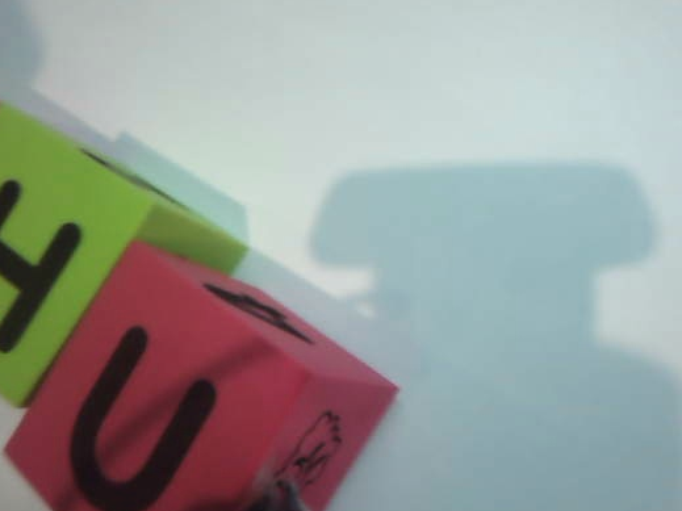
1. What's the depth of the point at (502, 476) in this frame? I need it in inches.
5.5
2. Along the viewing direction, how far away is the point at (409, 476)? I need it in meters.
0.145
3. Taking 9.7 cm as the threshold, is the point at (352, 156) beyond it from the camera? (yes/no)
Yes.
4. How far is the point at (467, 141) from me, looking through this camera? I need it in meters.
0.157
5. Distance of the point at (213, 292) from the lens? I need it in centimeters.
11.6
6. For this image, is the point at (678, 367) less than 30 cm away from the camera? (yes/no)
Yes.
